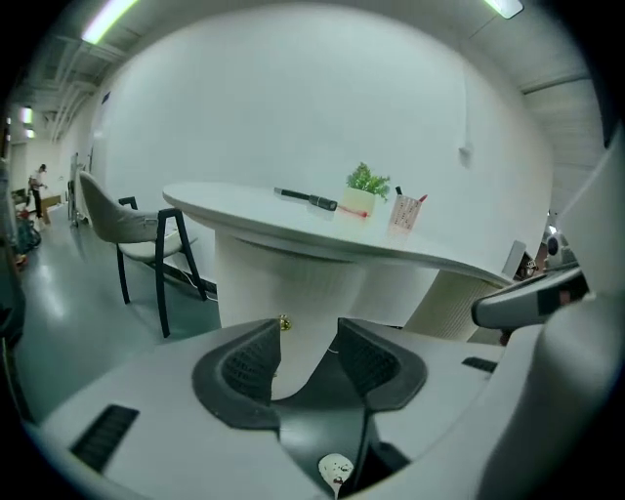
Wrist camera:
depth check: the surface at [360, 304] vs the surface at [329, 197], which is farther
The surface at [360, 304].
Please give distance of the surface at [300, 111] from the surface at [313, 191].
414 millimeters.
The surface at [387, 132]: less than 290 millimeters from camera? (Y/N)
N.
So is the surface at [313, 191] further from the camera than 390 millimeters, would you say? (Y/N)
Y.
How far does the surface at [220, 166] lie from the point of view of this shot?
679 millimeters.
